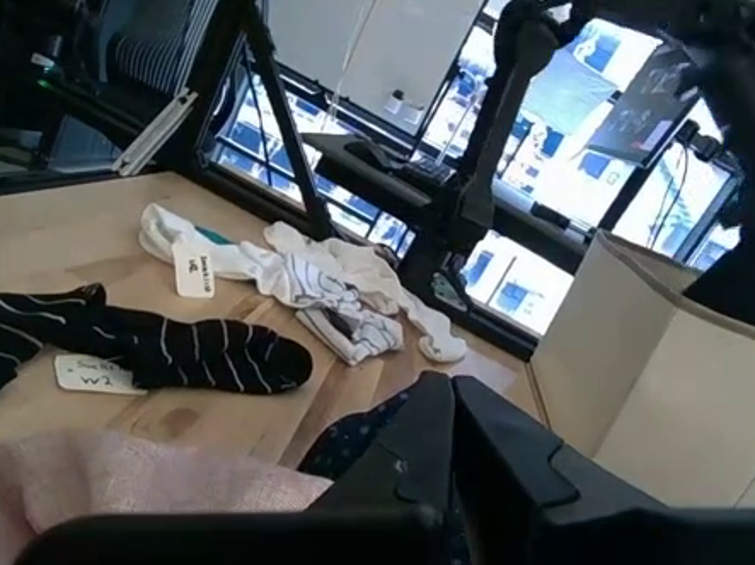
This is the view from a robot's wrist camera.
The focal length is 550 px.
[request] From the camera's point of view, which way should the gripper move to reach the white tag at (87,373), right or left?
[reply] left
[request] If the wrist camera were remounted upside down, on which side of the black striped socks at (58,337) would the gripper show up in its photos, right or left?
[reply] left
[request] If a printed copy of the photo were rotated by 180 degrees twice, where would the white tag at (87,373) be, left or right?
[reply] left
